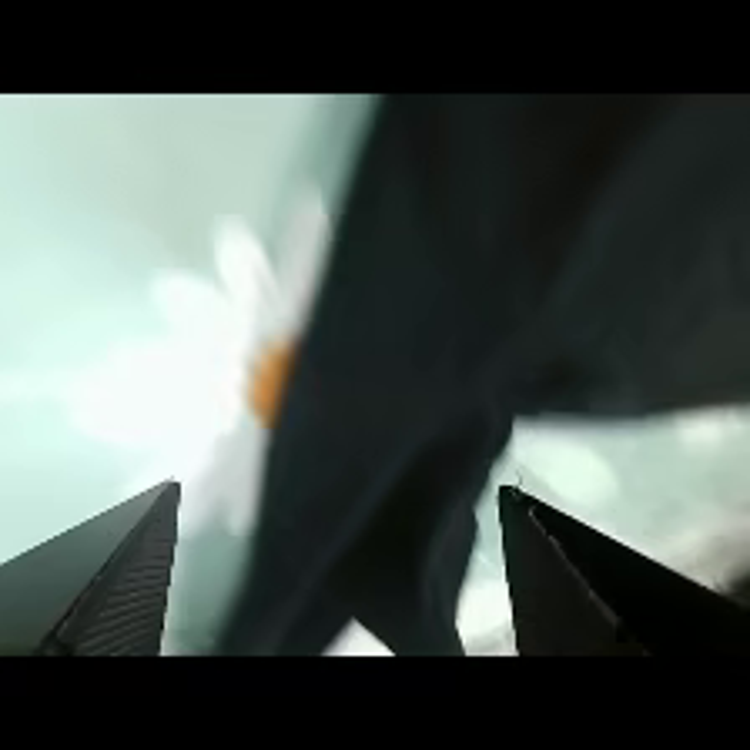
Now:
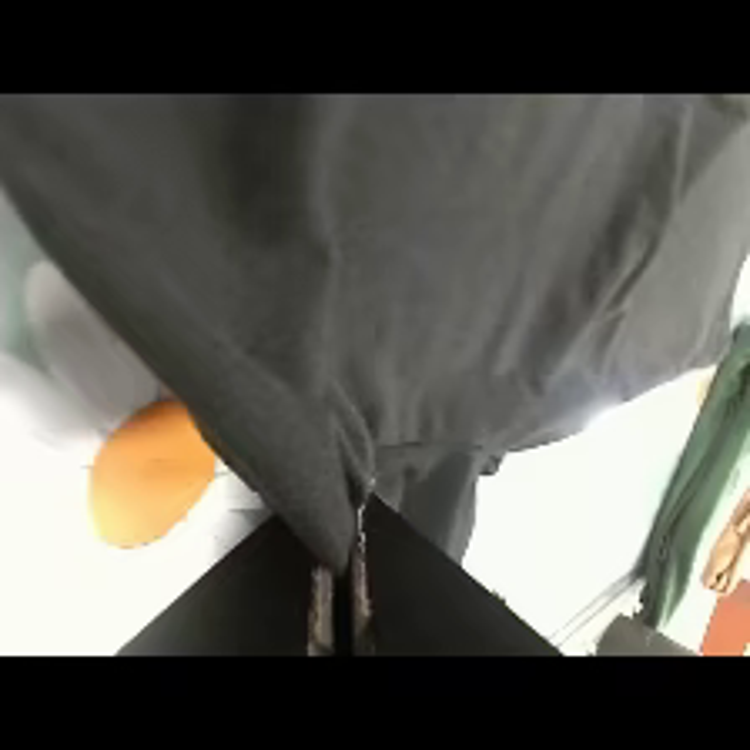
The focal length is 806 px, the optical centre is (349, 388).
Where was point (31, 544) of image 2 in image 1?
[193, 414]
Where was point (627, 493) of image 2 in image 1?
out of view
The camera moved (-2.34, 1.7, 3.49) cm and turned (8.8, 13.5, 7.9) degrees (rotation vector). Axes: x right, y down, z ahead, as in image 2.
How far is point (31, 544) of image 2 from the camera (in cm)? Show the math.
In image 1: (193, 414)
Lens distortion: small
With the camera's turn undone = (193, 414) rotated by (-8.8, -13.5, -7.9) degrees = (-8, 584)
Disparity in y = 584 - 544 = 40 px
Pixels from centre = 584 - 388 = 196 px
Depth = (focal length * move down - pixels from centre * move ahead) / disparity = (806 * 1.7 - 196 * 3.49) / 40 = (1370.2 - 684.04) / 40 = 686.16 / 40 = 17.2 cm
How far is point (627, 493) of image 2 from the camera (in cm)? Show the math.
In image 1: out of view, so can't triangulate
Depth ~ 59.4 cm
